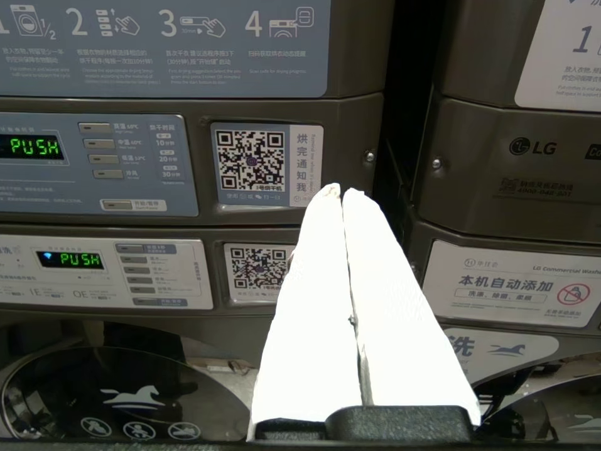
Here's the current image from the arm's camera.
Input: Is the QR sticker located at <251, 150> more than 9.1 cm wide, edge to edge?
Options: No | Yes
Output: No
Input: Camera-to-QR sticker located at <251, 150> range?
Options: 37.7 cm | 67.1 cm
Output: 37.7 cm
